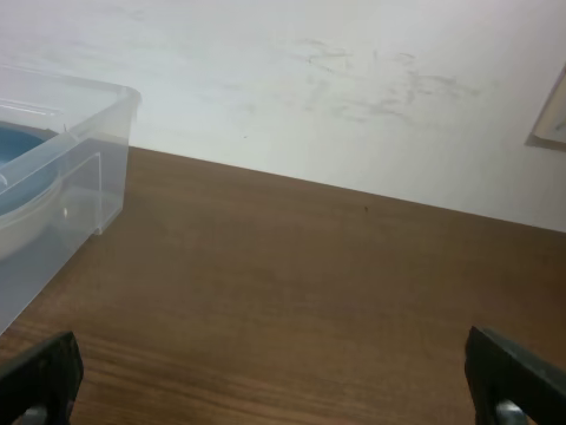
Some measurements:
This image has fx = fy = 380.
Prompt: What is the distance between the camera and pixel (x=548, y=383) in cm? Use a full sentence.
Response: Pixel (x=548, y=383) appears at a camera distance of 6.7 cm.

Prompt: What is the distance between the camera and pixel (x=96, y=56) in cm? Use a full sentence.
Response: Pixel (x=96, y=56) appears at a camera distance of 55.8 cm.

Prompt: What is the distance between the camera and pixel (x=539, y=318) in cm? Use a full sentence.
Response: Pixel (x=539, y=318) appears at a camera distance of 42.6 cm.

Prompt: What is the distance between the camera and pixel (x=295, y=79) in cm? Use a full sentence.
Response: Pixel (x=295, y=79) appears at a camera distance of 56.3 cm.

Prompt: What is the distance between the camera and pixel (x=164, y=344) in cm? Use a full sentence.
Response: Pixel (x=164, y=344) appears at a camera distance of 29.6 cm.

